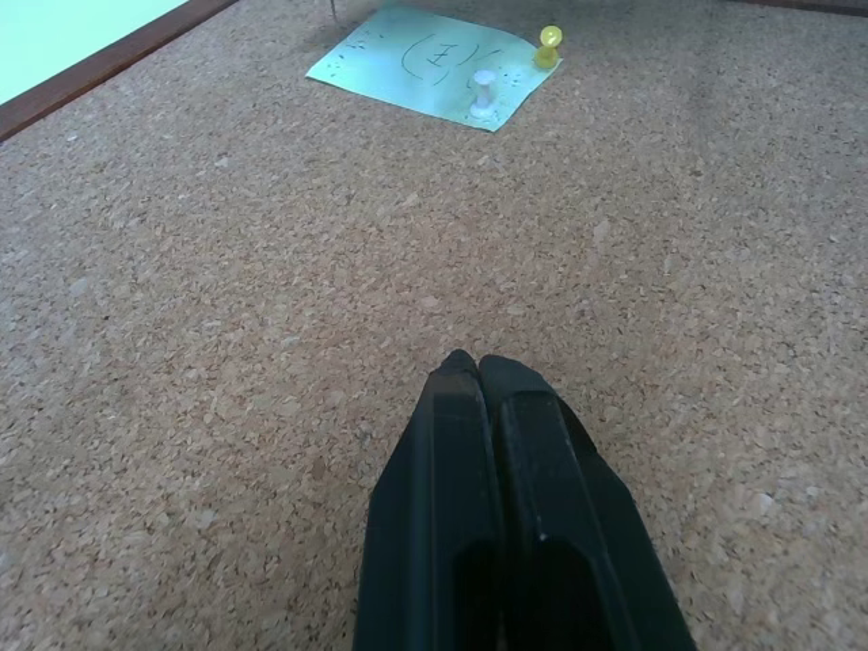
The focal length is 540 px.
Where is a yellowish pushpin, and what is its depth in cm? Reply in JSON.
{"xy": [549, 37], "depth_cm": 17.6}
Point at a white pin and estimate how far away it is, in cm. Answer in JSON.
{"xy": [483, 107], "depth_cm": 16.6}
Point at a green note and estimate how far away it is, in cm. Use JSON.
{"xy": [414, 60], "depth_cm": 18.8}
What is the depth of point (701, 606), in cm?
8.1
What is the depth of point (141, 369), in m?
0.115
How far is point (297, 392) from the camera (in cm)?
10.9
